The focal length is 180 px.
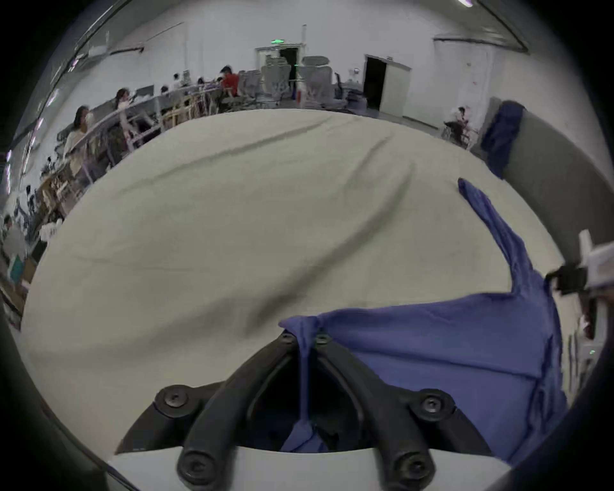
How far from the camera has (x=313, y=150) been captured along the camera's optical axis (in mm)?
363

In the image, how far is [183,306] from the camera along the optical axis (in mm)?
135

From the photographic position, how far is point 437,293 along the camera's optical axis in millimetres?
159

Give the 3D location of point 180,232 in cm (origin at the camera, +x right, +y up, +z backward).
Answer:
(-15.6, 1.7, -19.1)

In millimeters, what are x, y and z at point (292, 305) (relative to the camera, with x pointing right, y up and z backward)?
(-12, -49, -147)

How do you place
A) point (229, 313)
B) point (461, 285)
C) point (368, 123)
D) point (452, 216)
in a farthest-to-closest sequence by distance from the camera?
point (368, 123), point (452, 216), point (461, 285), point (229, 313)

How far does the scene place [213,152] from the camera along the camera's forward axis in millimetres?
353

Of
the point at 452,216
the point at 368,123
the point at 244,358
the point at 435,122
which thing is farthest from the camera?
the point at 435,122

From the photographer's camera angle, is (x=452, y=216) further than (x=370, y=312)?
Yes

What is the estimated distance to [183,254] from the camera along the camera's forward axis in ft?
0.559

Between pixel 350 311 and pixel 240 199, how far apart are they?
0.198 m

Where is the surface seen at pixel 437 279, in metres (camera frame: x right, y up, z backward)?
(0.147, -0.037, -0.170)

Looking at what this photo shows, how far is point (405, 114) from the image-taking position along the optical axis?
5013 mm

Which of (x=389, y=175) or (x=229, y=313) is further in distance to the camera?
(x=389, y=175)

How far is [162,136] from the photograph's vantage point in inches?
24.32

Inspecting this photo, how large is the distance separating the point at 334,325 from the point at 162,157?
59.1 centimetres

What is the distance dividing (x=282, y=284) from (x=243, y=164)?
259 millimetres

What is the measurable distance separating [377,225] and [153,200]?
35.7 centimetres

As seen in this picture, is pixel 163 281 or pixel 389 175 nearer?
pixel 163 281

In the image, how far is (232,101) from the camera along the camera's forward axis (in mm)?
3056

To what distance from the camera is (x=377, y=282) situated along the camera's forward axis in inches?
6.53

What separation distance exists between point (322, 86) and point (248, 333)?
2.876m

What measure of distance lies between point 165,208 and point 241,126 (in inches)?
18.79
